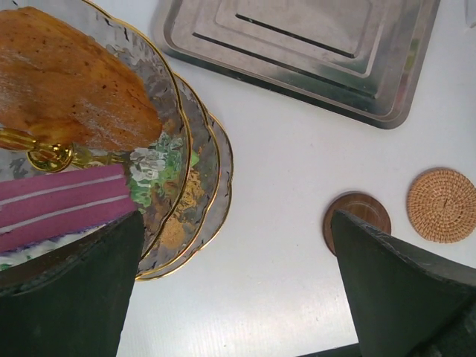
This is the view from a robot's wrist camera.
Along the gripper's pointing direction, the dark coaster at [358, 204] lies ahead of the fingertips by sixteen centimetres.
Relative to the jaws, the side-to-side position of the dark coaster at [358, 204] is fifteen centimetres right.
